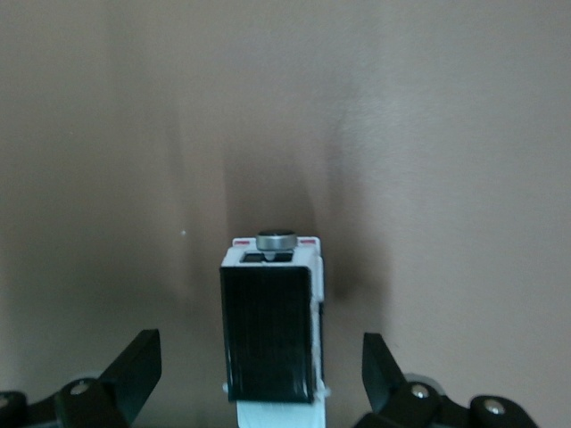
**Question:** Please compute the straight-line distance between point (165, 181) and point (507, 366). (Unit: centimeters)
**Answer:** The Euclidean distance from point (165, 181) to point (507, 366) measures 23.7 cm.

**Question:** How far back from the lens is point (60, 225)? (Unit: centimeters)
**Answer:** From the lens, point (60, 225) is about 22.5 cm away.

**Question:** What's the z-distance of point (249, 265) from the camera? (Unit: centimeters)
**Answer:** Point (249, 265) has a depth from the camera of 15.3 cm.

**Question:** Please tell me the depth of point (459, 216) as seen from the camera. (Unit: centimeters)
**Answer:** The photo places point (459, 216) at a depth of 19.8 cm.

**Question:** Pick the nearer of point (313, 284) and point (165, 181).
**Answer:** Of point (313, 284) and point (165, 181), the one in front from the camera's view is point (313, 284).

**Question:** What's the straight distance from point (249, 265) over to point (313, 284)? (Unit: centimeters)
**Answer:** Straight-line distance, point (249, 265) to point (313, 284): 3.1 cm.

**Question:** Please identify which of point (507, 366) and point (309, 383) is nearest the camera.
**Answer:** Looking at point (507, 366) and point (309, 383), what sits nearer the lens is point (309, 383).

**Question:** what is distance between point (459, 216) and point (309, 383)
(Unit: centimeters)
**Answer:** The vector from point (459, 216) to point (309, 383) has a length of 12.5 cm.

